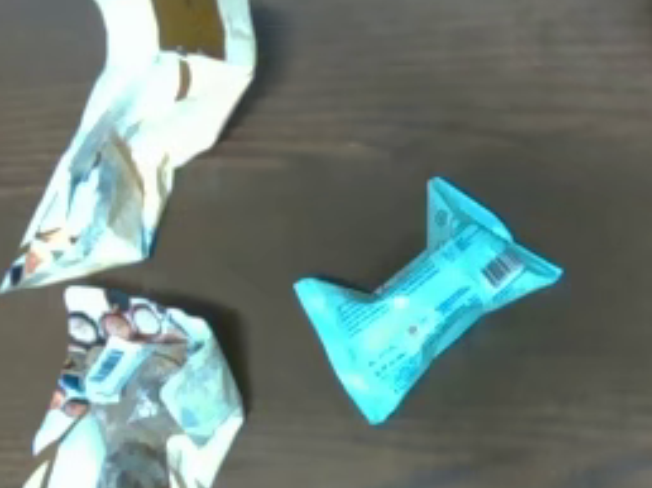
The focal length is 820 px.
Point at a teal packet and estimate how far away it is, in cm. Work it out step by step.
Location: (385, 329)
Edge pixels: (330, 360), (499, 223)
Apparent size = √((499 - 330)² + (360 - 223)²) = 218 px
Real size ≈ 11.4 cm
Depth = focal length × real size / apparent size = 820 × 11.4 / 218 = 42.9 cm
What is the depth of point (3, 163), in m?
0.54
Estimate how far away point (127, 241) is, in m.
0.48
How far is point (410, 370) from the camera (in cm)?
42.7
